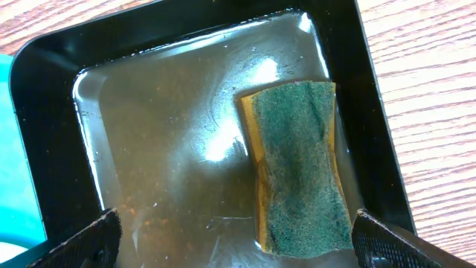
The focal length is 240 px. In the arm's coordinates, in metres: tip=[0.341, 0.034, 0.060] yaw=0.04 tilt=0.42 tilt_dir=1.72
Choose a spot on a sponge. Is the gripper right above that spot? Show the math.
Sponge: at (305, 227)
Where the gripper would land: (240, 184)
Gap right in the picture ≈ 0.035 m
Gap up in the picture ≈ -0.015 m
Picture right, in the arm's axes = (cos(yaw), sin(yaw)) = (cos(0.04), sin(0.04)) = (0.999, 0.040)
Picture up, in the arm's axes = (-sin(yaw), cos(yaw)) = (-0.040, 0.999)
Move = gap right × picture right + gap up × picture up = 0.035 × (0.999, 0.040) + (-0.015) × (-0.040, 0.999) = (0.036, -0.014) m
Goal = tip + move = (0.341, 0.034) + (0.036, -0.014) = (0.377, 0.020) m
Distance to move = √(0.036² + (-0.014)²) = 0.039 m
Lined up (within 0.02 m)? 0.039 ≥ 0.02, so no
